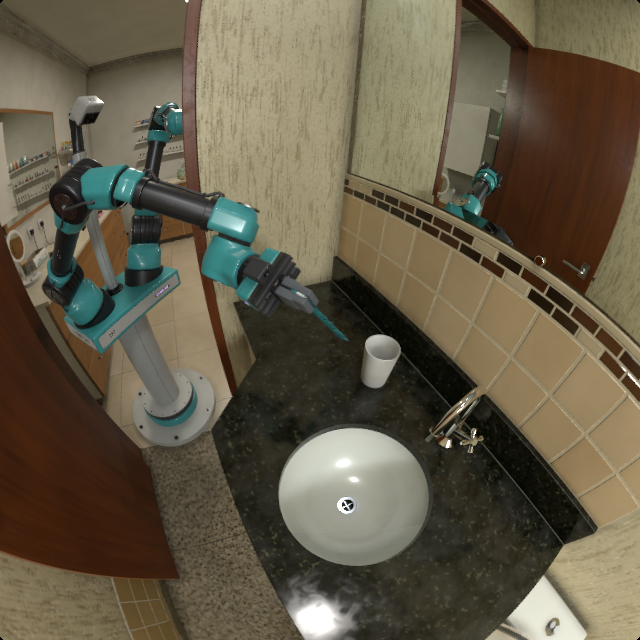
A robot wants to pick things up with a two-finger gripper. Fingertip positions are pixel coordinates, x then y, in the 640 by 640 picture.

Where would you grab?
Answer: [[356, 361], [398, 372]]

